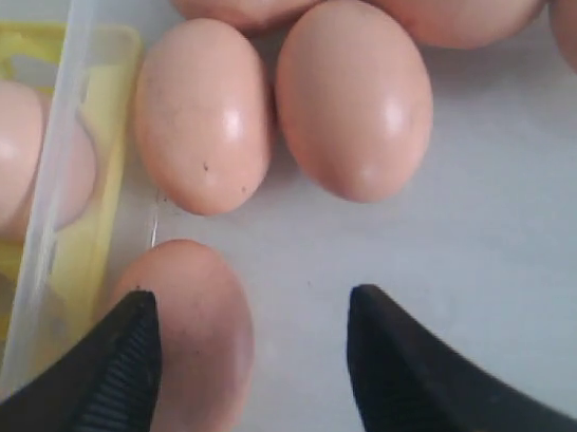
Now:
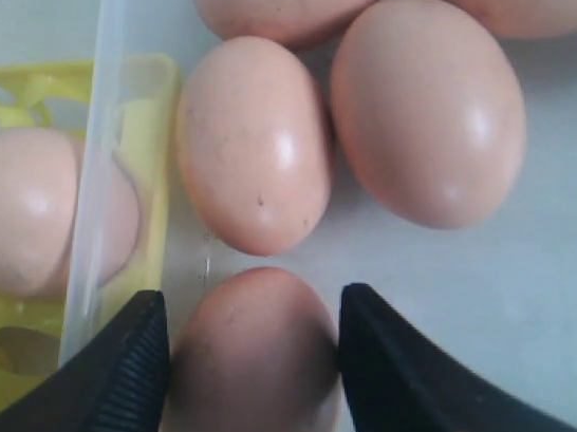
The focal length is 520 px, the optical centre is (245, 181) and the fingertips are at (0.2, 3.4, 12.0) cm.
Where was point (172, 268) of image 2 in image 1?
[122, 223]
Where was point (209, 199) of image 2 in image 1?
[160, 160]
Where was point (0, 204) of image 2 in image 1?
out of view
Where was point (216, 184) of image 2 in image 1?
[167, 147]
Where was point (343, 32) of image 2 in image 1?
[292, 25]
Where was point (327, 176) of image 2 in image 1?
[266, 151]
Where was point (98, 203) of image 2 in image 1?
[60, 155]
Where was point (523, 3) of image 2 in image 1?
[442, 19]
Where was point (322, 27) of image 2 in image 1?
[274, 19]
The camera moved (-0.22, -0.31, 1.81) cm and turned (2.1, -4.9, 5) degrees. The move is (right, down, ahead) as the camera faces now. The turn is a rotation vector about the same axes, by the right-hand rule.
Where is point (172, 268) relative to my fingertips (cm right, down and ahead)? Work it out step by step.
In image 1: (122, 223)
Lens distortion: small
Without the rotation = (122, 223) rotated by (-2.1, 4.9, -5) degrees = (173, 250)
Disparity in y = 250 - 268 = -18 px
Pixels from centre = 250 - 181 = 69 px
Depth = (focal length * move down - pixels from centre * move ahead) / disparity = (520 * (-0.31) - 69 * 1.81) / (-18) = (-161.2 - 124.89) / (-18) = -286.09 / (-18) = 15.9 cm
Right of the camera = (x - centre x) * depth / focal length = (172 - 245) * 15.9 / 520 = -2.2 cm
Down from the camera = (y - centre y) * depth / focal length = (268 - 181) * 15.9 / 520 = 2.7 cm
From the fingertips = (right, down, depth) - fingertips = (-2.2, 2.7, 15.9) - (0.2, 3.4, 12.0) = (-2.4, -0.7, 3.9) cm
Between the fingers? no
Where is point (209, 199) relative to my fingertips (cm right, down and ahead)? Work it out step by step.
In image 1: (160, 160)
Lens distortion: small
Without the rotation = (160, 160) rotated by (-2.1, 4.9, -5) degrees = (204, 185)
Disparity in y = 185 - 199 = -14 px
Pixels from centre = 185 - 181 = 4 px
Depth = (focal length * move down - pixels from centre * move ahead) / disparity = (520 * (-0.31) - 4 * 1.81) / (-14) = (-161.2 - 7.24) / (-14) = -168.44 / (-14) = 12.0 cm
Right of the camera = (x - centre x) * depth / focal length = (209 - 245) * 12.0 / 520 = -0.8 cm
Down from the camera = (y - centre y) * depth / focal length = (199 - 181) * 12.0 / 520 = 0.4 cm
From the fingertips = (right, down, depth) - fingertips = (-0.8, 0.4, 12.0) - (0.2, 3.4, 12.0) = (-1.0, -3.0, 0.0) cm
Between the fingers? no
